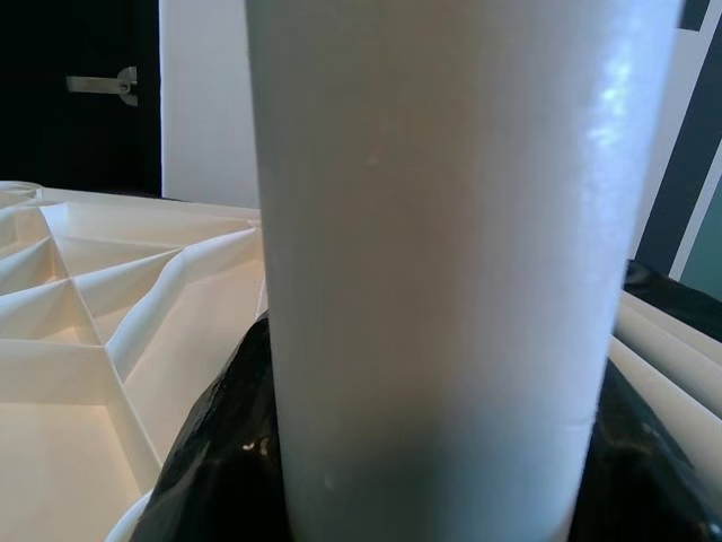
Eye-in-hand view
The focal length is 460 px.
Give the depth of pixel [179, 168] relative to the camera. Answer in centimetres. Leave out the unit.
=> 68.5
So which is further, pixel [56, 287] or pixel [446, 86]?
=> pixel [56, 287]
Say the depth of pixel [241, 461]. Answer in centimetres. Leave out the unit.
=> 5.6
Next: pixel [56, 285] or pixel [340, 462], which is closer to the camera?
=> pixel [340, 462]
